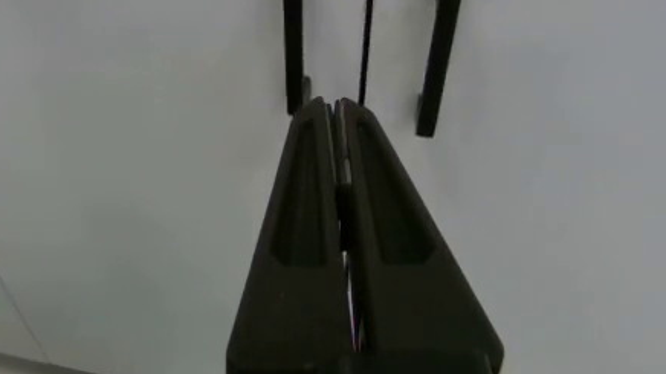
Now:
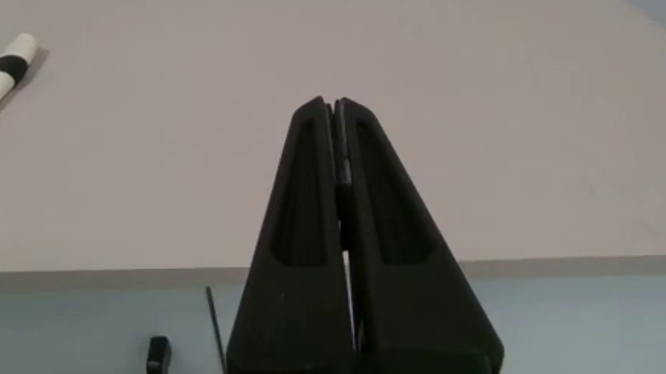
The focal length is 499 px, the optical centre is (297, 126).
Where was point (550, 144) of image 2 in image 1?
out of view
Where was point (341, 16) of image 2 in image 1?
out of view
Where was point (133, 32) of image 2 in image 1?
out of view
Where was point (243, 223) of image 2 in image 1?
out of view
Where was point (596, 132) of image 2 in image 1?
out of view
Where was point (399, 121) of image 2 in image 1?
out of view
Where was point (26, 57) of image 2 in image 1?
out of view
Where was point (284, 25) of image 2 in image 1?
out of view
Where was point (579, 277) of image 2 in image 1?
out of view
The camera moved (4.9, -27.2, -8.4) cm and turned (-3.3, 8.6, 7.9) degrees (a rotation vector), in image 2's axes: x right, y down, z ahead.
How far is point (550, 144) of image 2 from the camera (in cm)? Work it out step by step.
Match in image 1: out of view, so can't triangulate
Estimated depth: about 36.9 cm
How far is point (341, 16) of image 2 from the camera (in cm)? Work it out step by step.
Match in image 1: out of view, so can't triangulate
Estimated depth: about 51.3 cm
